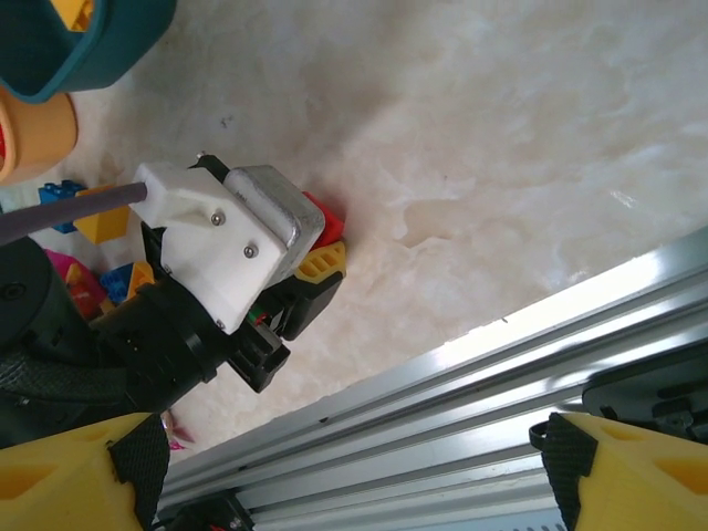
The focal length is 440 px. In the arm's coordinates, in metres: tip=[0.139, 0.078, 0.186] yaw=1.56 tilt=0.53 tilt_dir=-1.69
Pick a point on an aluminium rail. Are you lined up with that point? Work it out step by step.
Aluminium rail: pixel (465, 387)
Spot straight below the gripper: (519, 223)
Offset right in the image ≈ -0.020 m
Offset up in the image ≈ -0.119 m
Image right, in the arm's axes = (cos(yaw), sin(yaw)) = (cos(1.56), sin(1.56)) = (0.011, 1.000)
Image up, in the arm's axes = (-sin(yaw), cos(yaw)) = (-1.000, 0.011)
Move = offset right * image right + offset up * image up = -0.020 * (0.011, 1.000) + (-0.119) * (-1.000, 0.011) = (0.119, -0.021) m
Target = tip + move = (0.139, 0.078) + (0.119, -0.021) = (0.258, 0.057) m
Length of the move = sqrt(0.119^2 + (-0.021)^2) = 0.121 m
Lined up (within 0.02 m)? 0.121 >= 0.02, so no
